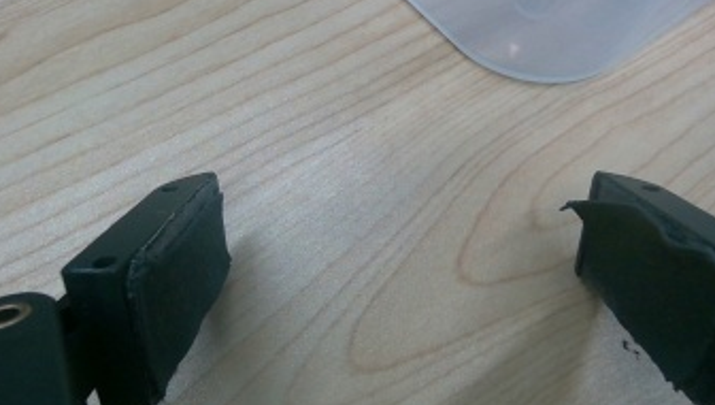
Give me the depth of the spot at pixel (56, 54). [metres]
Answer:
roughly 0.130 m
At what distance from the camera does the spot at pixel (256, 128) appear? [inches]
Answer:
roughly 4.7 in
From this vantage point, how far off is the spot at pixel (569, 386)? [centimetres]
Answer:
roughly 9.1 cm
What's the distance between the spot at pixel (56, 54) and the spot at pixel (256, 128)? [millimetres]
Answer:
roughly 63 mm
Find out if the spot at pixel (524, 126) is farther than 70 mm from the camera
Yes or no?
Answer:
yes
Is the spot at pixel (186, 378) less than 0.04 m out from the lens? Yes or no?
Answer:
no
